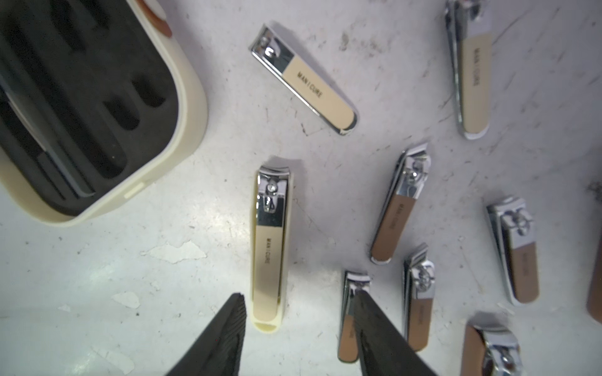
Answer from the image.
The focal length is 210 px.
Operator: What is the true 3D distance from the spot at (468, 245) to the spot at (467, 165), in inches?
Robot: 1.5 inches
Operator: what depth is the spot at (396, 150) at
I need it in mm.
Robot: 103 millimeters
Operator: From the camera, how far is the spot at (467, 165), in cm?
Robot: 10.2 centimeters
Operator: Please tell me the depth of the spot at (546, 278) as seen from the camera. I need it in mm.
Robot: 108 millimeters
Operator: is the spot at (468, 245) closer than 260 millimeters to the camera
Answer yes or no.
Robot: Yes
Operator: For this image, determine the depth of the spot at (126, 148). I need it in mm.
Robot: 98 millimeters
